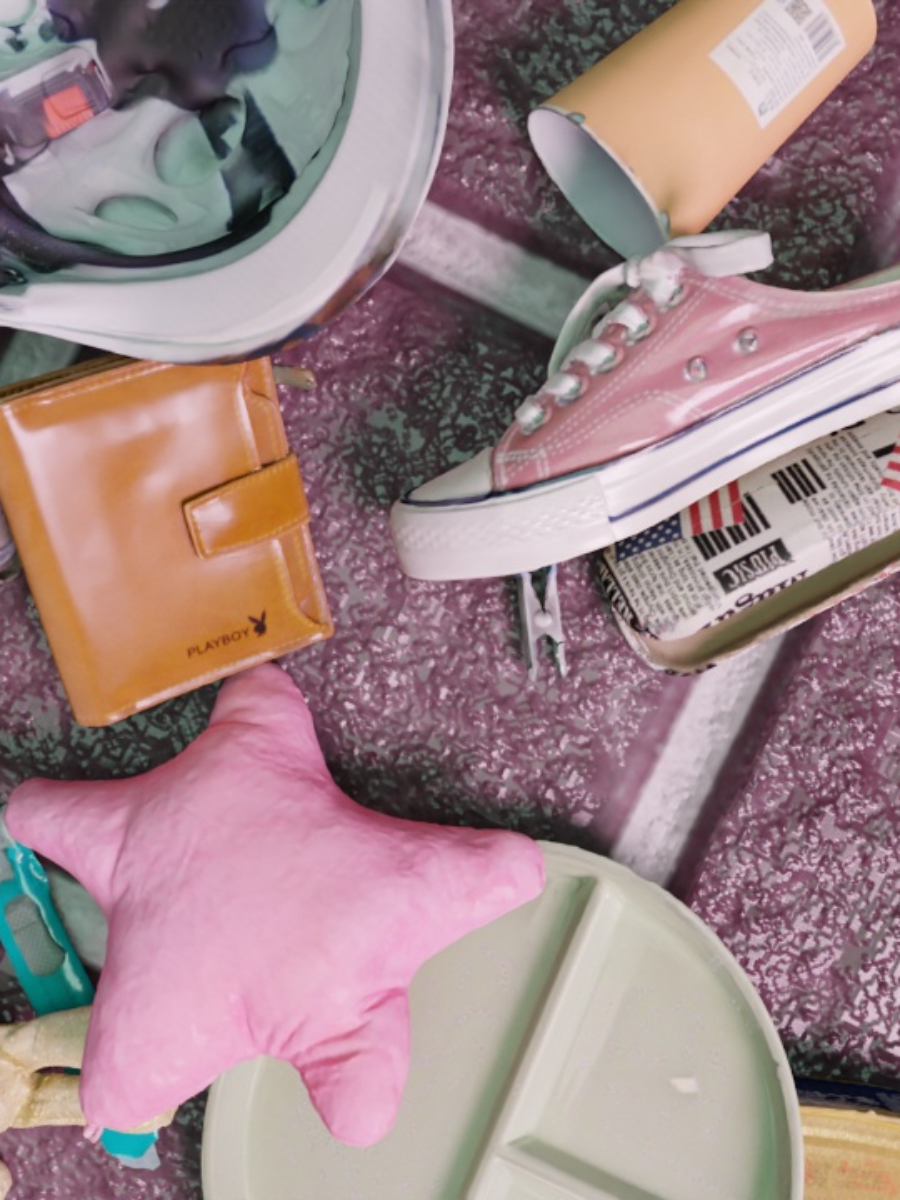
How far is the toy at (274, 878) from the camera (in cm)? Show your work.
Opposite edges: (18, 840), (534, 840)
Real span ≈ 19.0 cm
Apparent span = 534 - 18 = 516 px
Focal length ≈ 1530 px
Distance = focal length · real span / apparent span = 1530 · 19.0 / 516 = 56.3 cm
